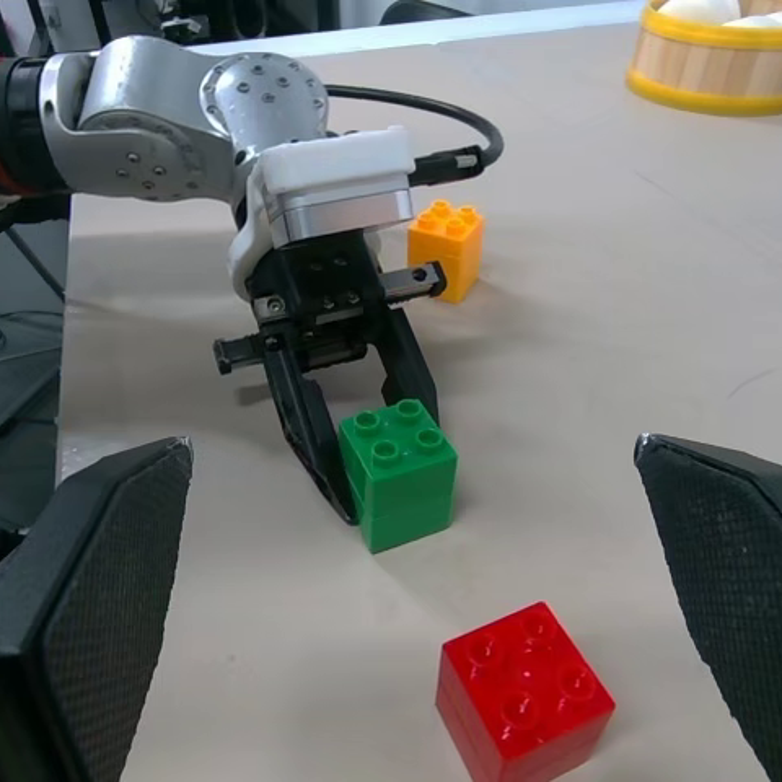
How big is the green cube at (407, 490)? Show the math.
Actual size ~ 4.6 cm
Edges: (384, 409), (421, 536)
Size in the image = sqrt((421 - 384)**2 + (536 - 409)**2) = 132 px
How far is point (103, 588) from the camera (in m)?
0.068
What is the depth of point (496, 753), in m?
0.146
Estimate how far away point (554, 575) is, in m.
0.212
